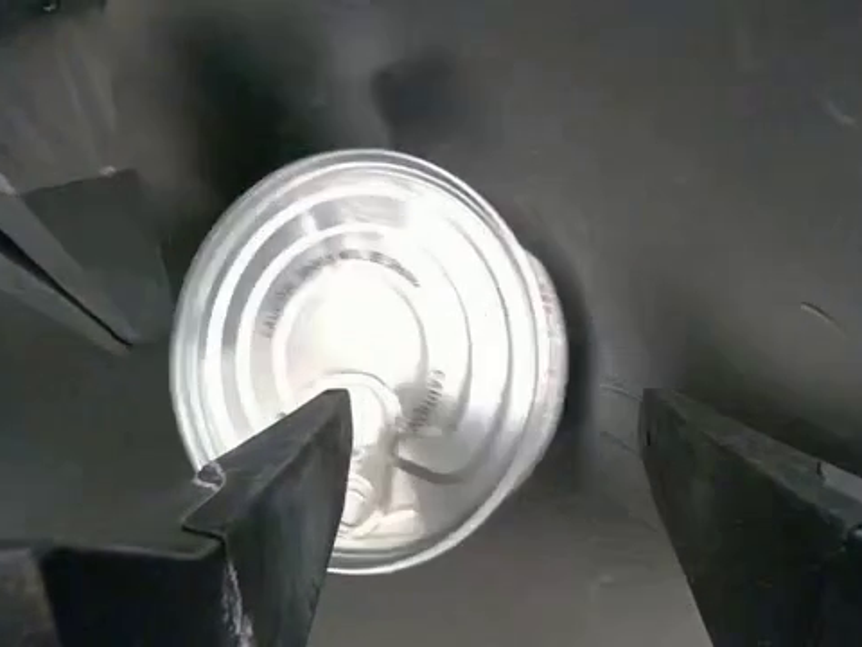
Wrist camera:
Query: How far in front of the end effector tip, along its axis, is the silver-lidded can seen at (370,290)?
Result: about 23 millimetres
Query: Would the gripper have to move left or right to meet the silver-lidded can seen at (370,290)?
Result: left
